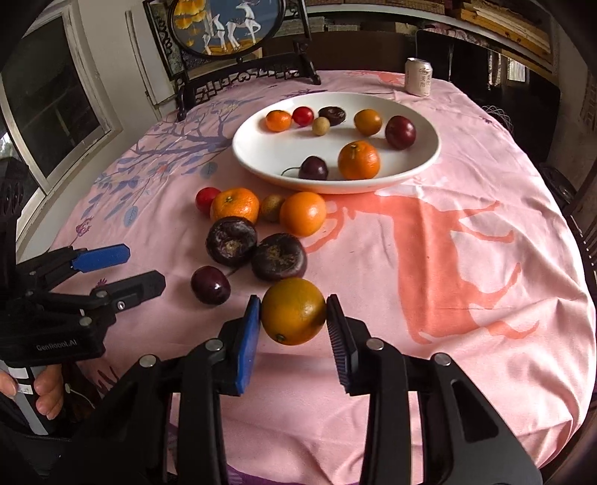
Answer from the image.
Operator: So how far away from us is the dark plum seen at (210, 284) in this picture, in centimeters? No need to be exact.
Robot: Close to 15 cm.
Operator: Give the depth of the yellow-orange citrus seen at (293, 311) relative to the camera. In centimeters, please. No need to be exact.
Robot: Around 11 cm.
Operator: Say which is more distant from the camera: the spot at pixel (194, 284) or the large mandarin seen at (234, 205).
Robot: I think the large mandarin seen at (234, 205).
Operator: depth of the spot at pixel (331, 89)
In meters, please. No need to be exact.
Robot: Roughly 0.44 m from the viewpoint.
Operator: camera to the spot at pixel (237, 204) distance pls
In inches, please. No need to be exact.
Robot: 7 in or so.
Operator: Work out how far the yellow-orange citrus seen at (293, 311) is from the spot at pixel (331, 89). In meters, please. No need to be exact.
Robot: Just about 0.52 m.
